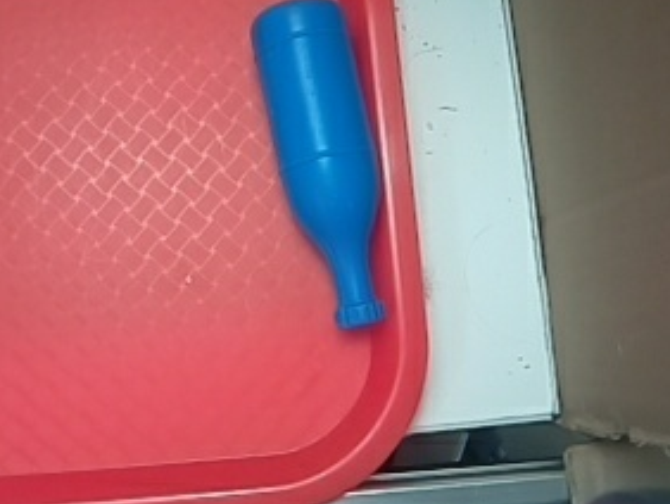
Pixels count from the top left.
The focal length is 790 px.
### What distance separates the blue plastic bottle at (317, 153) from the camera?
0.266 m

### The spot at pixel (483, 410) — depth?
0.293 m

### What's the z-distance of the spot at pixel (414, 246) from the camera?
0.281 m

### Looking at this photo, what's the depth of the spot at pixel (105, 488)?
0.268 m

### Guess how far the spot at pixel (250, 274) is from the lens.
0.284 m

### Where along the depth axis is the spot at pixel (312, 5), counting from the camera?
0.269 m

### How far from the camera would you say the spot at pixel (119, 215) is?
0.282 m

